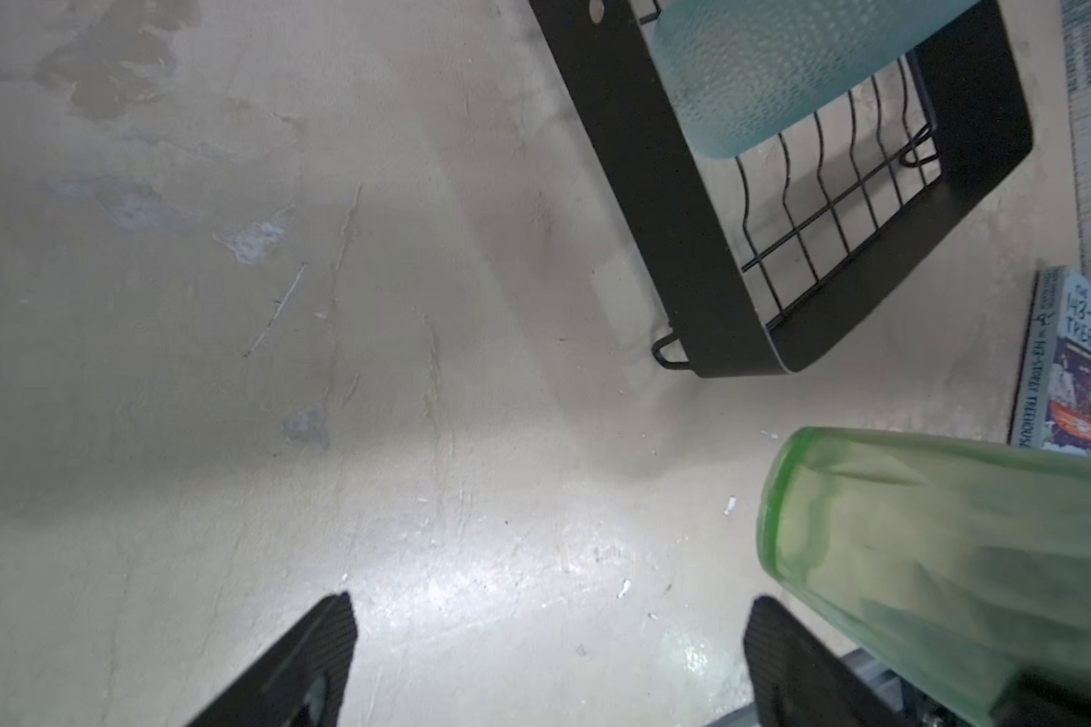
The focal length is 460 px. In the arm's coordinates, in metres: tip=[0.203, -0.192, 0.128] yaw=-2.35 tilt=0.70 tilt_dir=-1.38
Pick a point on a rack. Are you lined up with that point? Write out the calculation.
Rack: pixel (767, 286)
Spot straight below the gripper: (437, 511)
Offset right in the picture ~ 0.199 m
Offset up in the picture ~ 0.110 m
Picture right, in the arm's axes = (cos(yaw), sin(yaw)) = (cos(-2.35), sin(-2.35)) = (-0.703, -0.711)
Picture up, in the arm's axes = (-sin(yaw), cos(yaw)) = (0.711, -0.703)
Move = offset right * picture right + offset up * picture up = 0.199 * (-0.703, -0.711) + 0.110 * (0.711, -0.703) = (-0.062, -0.219) m
Goal = tip + move = (0.203, -0.192) + (-0.062, -0.219) = (0.141, -0.411) m
Length of the move = sqrt((-0.062)**2 + (-0.219)**2) = 0.228 m
Lined up (within 0.02 m)? 0.228 >= 0.02, so no
